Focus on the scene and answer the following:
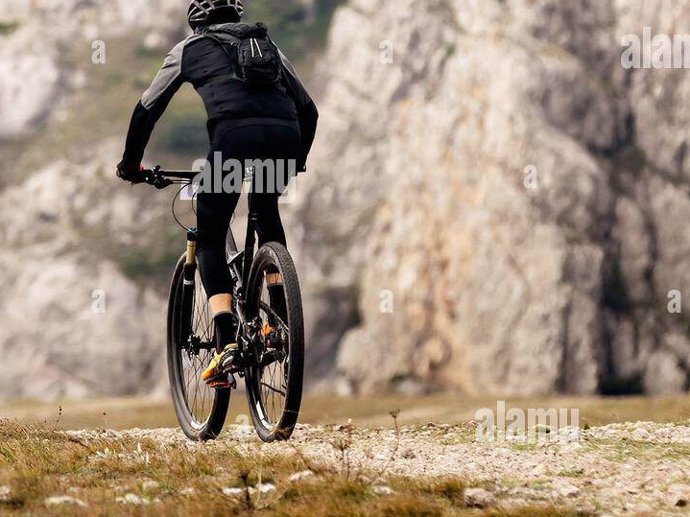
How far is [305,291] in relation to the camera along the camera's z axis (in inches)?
2842

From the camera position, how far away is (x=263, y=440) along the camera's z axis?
1061cm

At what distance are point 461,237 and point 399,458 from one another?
178 ft

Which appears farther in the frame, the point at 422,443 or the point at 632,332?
the point at 632,332

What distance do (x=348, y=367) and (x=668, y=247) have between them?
1714cm

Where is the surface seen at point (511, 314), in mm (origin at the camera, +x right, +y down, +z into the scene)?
(7921, 2656, 61587)

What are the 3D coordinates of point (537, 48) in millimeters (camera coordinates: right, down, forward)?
(10155, -11112, 67553)

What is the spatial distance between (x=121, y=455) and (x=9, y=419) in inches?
113

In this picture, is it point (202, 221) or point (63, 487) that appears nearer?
point (63, 487)

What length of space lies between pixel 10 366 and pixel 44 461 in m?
66.2

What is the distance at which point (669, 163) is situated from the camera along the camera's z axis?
6732 cm

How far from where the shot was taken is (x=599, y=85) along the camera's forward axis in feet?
224

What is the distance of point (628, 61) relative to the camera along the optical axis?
7005 cm

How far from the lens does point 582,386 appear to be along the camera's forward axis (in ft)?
197

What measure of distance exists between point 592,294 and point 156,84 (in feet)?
176

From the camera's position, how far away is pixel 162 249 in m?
75.2

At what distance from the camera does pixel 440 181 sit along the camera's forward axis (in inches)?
2629

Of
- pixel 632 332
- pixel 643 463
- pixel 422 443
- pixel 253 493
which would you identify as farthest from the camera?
pixel 632 332

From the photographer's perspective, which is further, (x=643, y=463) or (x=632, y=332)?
(x=632, y=332)

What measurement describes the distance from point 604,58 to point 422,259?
52.8ft

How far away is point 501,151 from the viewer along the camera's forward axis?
6496 cm

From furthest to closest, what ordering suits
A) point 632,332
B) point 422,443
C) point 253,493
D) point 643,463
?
point 632,332
point 422,443
point 643,463
point 253,493

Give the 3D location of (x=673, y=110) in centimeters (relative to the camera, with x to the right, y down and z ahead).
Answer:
(1726, -782, 6815)
